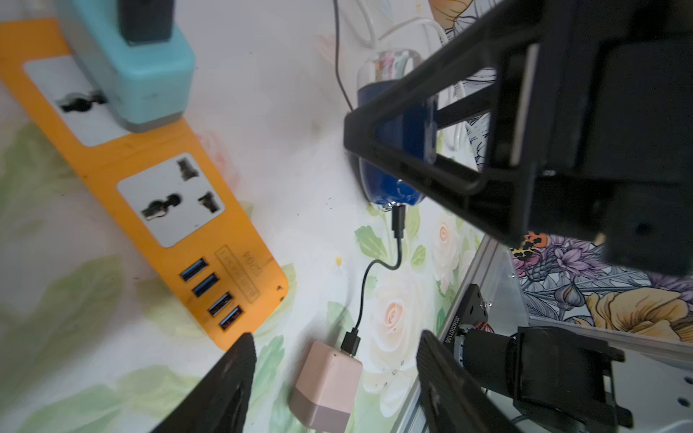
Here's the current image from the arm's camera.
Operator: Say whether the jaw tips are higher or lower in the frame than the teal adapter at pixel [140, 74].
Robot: lower
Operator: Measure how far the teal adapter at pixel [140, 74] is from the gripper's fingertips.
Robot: 113 mm
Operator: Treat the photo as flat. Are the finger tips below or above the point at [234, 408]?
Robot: above
